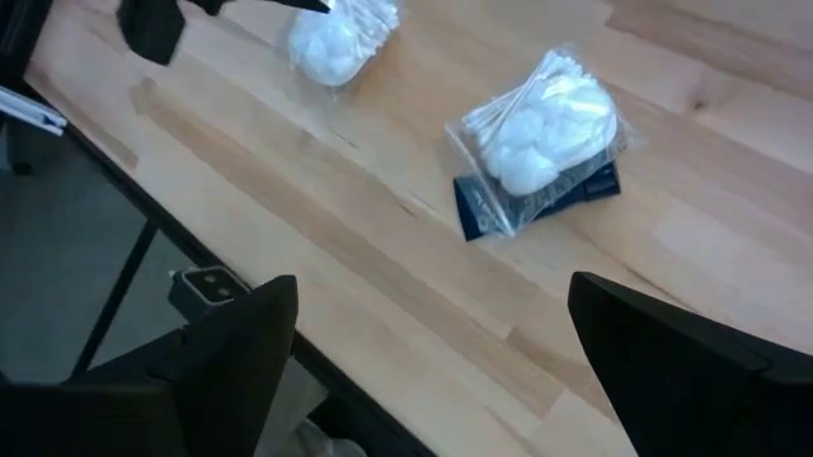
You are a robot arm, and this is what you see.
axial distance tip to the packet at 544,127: 15 cm
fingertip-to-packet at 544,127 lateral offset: 7 cm to the right
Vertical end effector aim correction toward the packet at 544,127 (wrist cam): up
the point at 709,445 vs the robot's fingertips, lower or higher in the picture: lower
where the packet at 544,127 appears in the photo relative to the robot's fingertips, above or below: above
